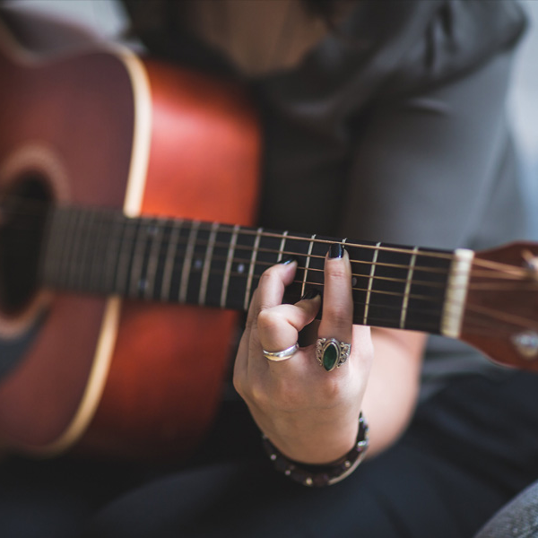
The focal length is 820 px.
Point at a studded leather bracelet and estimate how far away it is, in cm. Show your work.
Location: (323, 470)
Edges: (276, 469), (367, 451)
Size in pixels = sqrt((367 - 276)^2 + (469 - 451)^2) = 93 px
Real size: about 4.6 cm
Distance from the camera = focal length * real size / size in pixels = 820 * 4.6 / 93 = 40.6 cm
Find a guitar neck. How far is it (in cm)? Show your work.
Location: (237, 265)
Edges: (43, 244), (463, 298)
Size in pixels = sqrt((463 - 43)^2 + (298 - 244)^2) = 423 px
Real size: about 21.7 cm
Distance from the camera = focal length * real size / size in pixels = 820 * 21.7 / 423 = 42.1 cm
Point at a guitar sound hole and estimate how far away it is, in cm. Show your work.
Location: (19, 244)
Edges: (8, 314), (31, 172)
Size in pixels = sqrt((31 - 8)^2 + (314 - 172)^2) = 144 px
Real size: about 11.4 cm
Distance from the camera = focal length * real size / size in pixels = 820 * 11.4 / 144 = 64.9 cm
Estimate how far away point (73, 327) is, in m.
0.56
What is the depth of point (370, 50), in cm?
46.8
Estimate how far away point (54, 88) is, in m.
0.66
